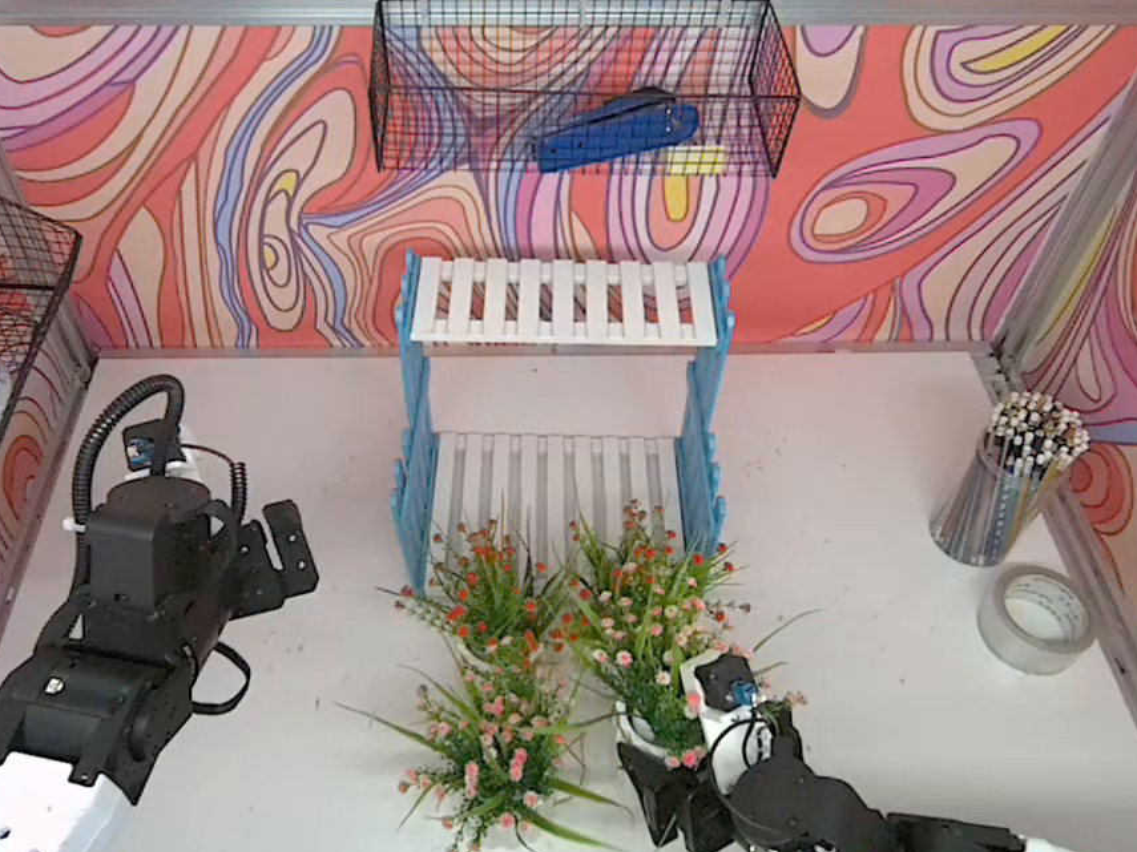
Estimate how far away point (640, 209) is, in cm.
111.7
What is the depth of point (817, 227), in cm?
114.6
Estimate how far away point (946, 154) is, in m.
1.059
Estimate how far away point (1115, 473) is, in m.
1.068
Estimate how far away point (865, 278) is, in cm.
118.5
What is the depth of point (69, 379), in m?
1.250
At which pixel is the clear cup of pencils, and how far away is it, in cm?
(1028, 437), 90.0 cm
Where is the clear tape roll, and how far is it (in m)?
(1035, 617), 0.985 m
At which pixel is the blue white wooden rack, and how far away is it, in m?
(516, 419), 1.135 m
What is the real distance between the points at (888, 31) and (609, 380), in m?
0.475
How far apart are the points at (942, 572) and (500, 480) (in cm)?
48.1
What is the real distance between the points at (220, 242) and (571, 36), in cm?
46.6
